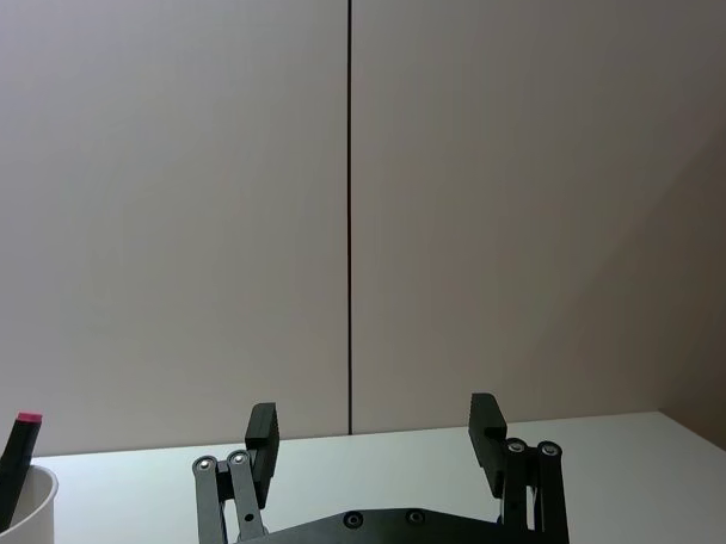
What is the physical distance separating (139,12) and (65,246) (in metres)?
0.244

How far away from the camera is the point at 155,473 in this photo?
0.494 m

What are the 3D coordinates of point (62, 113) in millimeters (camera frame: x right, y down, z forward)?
(-293, -154, 455)

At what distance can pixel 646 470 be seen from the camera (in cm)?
52.8

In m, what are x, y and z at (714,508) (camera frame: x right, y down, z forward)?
(0.362, 0.244, 0.480)

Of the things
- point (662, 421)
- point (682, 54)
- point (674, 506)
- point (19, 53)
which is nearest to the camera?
point (19, 53)

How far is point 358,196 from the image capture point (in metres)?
0.514

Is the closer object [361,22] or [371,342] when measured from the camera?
[361,22]

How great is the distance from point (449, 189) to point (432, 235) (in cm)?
5.5

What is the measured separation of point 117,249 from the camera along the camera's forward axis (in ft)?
1.612

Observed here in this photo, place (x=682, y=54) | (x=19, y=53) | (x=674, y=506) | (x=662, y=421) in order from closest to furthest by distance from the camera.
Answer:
(x=19, y=53) → (x=674, y=506) → (x=682, y=54) → (x=662, y=421)

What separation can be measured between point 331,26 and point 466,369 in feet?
1.365

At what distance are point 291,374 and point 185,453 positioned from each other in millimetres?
148

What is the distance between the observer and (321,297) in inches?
21.08

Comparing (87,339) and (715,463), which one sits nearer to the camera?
(87,339)

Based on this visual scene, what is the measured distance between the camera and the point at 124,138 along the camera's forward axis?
1.537ft

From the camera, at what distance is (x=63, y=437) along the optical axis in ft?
1.731

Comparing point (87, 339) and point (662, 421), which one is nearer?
point (87, 339)

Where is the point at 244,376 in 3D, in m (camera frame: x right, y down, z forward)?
(-0.138, 0.121, 0.544)

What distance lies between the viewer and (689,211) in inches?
22.38

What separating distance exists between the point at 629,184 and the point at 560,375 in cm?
24.9

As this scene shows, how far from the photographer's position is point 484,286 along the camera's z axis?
0.558 metres

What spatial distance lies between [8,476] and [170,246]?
0.843ft
